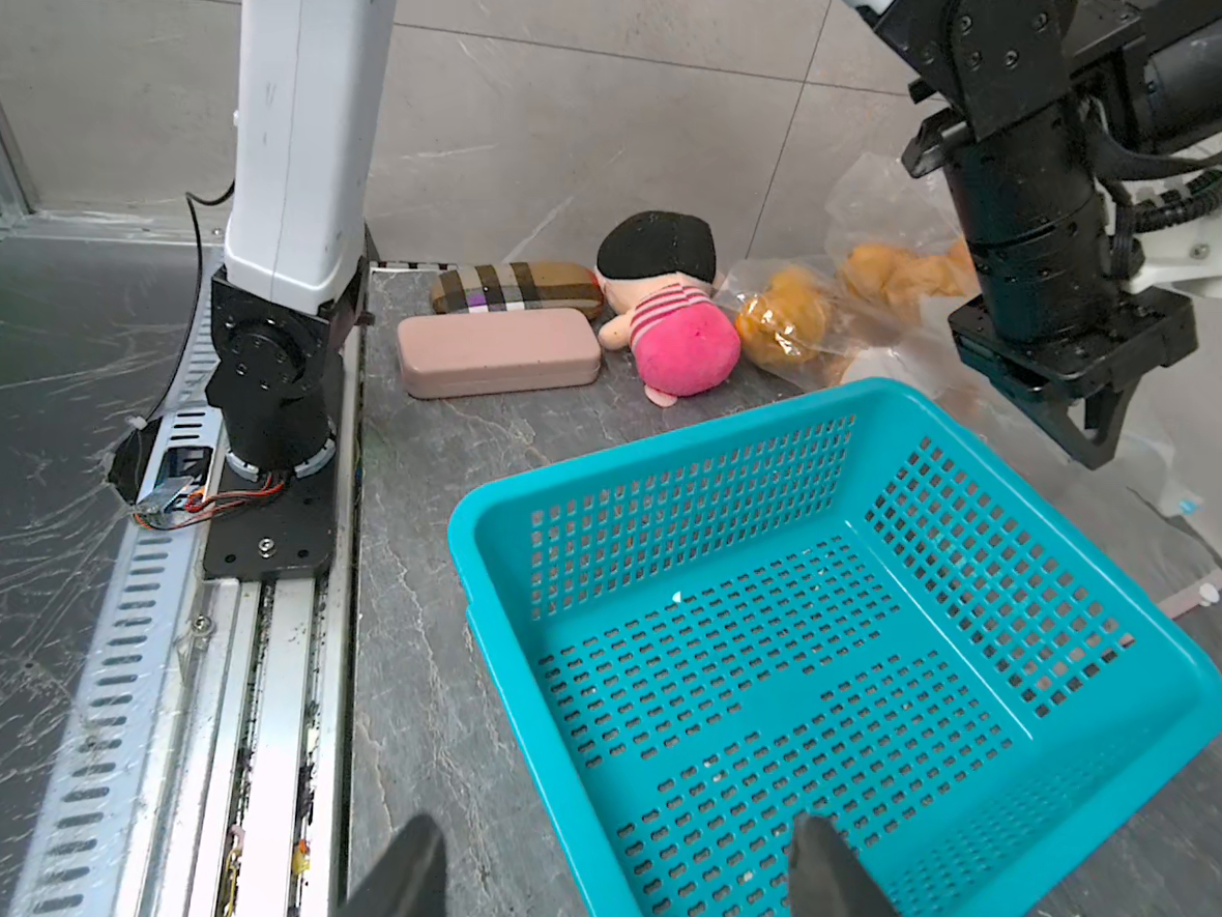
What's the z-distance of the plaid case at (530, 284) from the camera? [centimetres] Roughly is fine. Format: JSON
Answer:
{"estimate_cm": 63}
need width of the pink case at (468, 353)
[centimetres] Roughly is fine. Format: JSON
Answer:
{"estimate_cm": 7}
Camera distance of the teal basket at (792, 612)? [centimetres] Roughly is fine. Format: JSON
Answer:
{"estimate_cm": 47}
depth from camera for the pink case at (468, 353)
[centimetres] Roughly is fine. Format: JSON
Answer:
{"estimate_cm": 56}
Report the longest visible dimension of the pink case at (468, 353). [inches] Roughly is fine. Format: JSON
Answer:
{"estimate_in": 6}
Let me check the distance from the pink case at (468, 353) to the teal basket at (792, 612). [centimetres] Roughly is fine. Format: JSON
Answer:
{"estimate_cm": 31}
